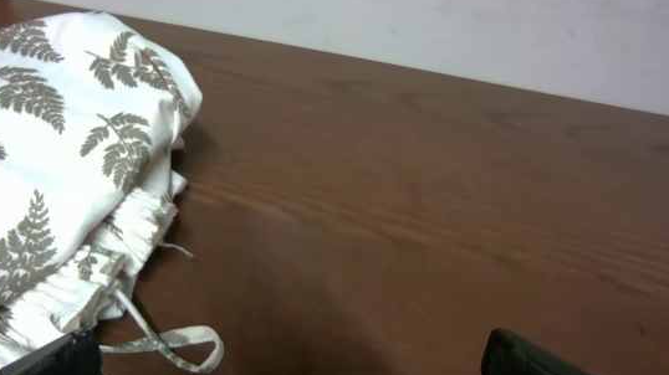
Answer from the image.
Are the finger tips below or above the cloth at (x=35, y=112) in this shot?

below

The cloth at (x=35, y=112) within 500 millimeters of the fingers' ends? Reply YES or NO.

YES

